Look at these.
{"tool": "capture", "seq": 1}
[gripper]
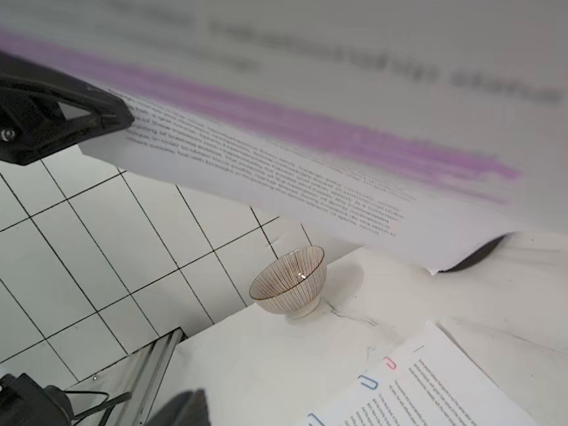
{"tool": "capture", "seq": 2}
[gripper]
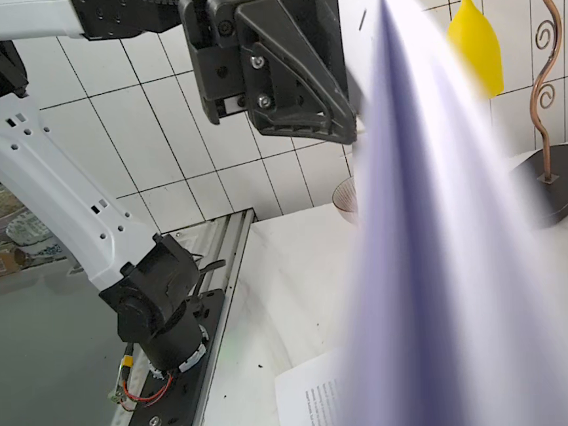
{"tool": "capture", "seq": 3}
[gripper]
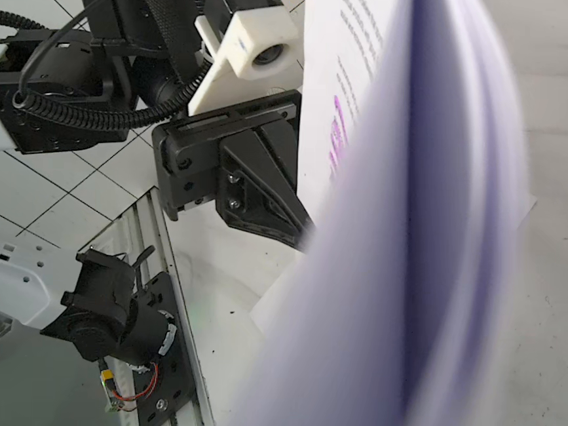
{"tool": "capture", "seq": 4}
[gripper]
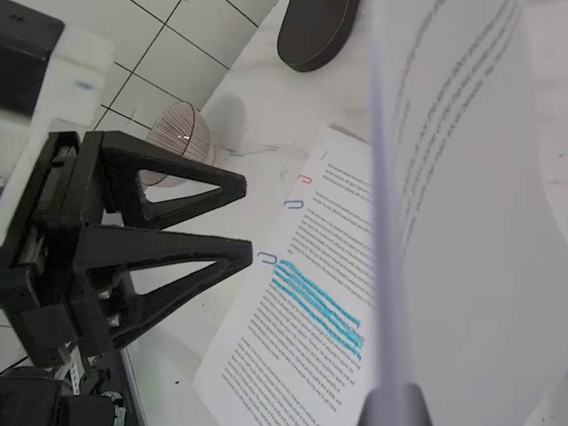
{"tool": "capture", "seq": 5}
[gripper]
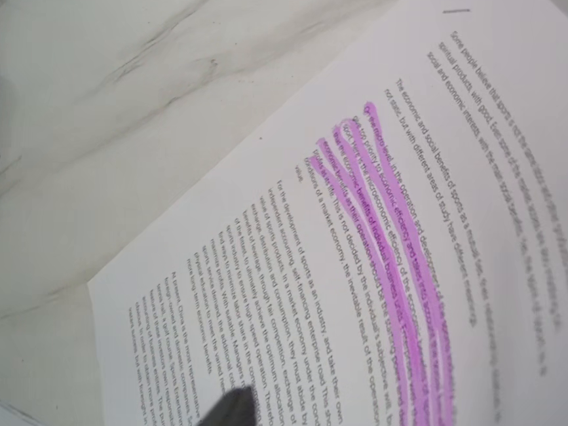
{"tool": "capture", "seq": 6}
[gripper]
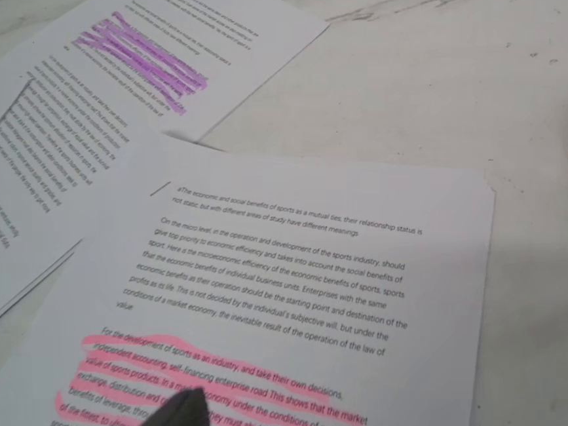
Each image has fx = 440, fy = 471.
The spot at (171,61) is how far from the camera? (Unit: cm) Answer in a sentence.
In camera coordinates, the spot at (171,61) has a depth of 35.4 cm.

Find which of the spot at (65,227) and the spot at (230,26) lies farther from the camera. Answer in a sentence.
Of the spot at (65,227) and the spot at (230,26), the more remote from the camera is the spot at (230,26).

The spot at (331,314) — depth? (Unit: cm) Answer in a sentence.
The spot at (331,314) sits 21.4 cm from the camera.

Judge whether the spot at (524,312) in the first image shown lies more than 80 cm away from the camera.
No.

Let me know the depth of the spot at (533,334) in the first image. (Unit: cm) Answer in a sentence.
The spot at (533,334) in the first image lies at roughly 38.9 cm from the camera.

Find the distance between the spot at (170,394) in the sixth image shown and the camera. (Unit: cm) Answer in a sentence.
In camera coordinates, the spot at (170,394) in the sixth image shown has a depth of 22.4 cm.

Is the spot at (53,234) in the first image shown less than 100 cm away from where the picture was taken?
Yes.

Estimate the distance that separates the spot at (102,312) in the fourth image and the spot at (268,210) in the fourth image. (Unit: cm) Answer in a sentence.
The vector from the spot at (102,312) in the fourth image to the spot at (268,210) in the fourth image has a length of 30.6 cm.

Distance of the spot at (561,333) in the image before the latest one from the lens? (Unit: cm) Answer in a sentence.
The camera sees the spot at (561,333) in the image before the latest one at a depth of 13.2 cm.

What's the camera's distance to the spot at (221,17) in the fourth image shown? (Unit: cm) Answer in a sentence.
The depth of the spot at (221,17) in the fourth image shown is 70.0 cm.

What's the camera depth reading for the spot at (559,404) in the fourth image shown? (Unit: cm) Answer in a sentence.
The image puts the spot at (559,404) in the fourth image shown at a depth of 26.4 cm.

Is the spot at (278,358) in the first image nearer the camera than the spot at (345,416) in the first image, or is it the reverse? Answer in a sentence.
Of the spot at (278,358) in the first image and the spot at (345,416) in the first image, the lower depth value goes to the spot at (345,416) in the first image.

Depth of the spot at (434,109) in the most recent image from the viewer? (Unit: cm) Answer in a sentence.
The camera sees the spot at (434,109) in the most recent image at a depth of 25.3 cm.

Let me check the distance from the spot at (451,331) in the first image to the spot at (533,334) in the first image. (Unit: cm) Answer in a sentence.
The spot at (451,331) in the first image and the spot at (533,334) in the first image sit about 9.0 cm from each other.

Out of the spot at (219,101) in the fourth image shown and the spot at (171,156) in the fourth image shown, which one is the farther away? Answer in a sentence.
Of the spot at (219,101) in the fourth image shown and the spot at (171,156) in the fourth image shown, the one sitting further away is the spot at (219,101) in the fourth image shown.

